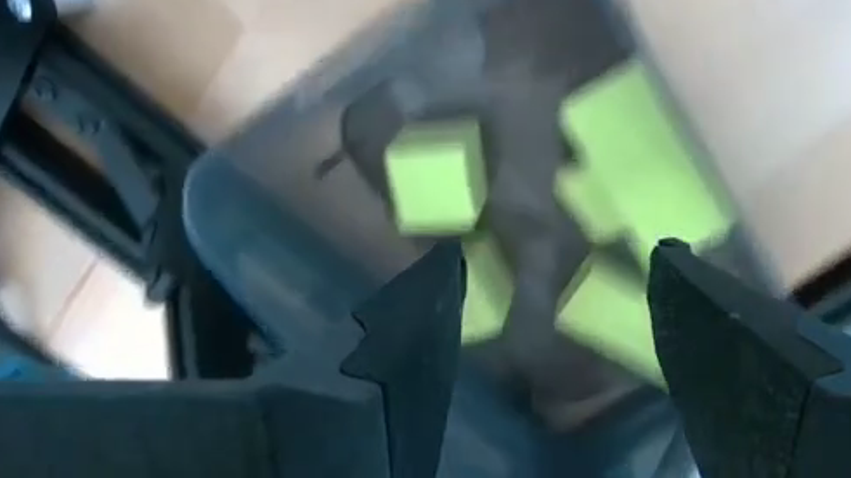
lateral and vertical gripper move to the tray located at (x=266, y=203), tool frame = Left 11 cm, down 4 cm
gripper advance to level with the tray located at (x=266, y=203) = 12 cm
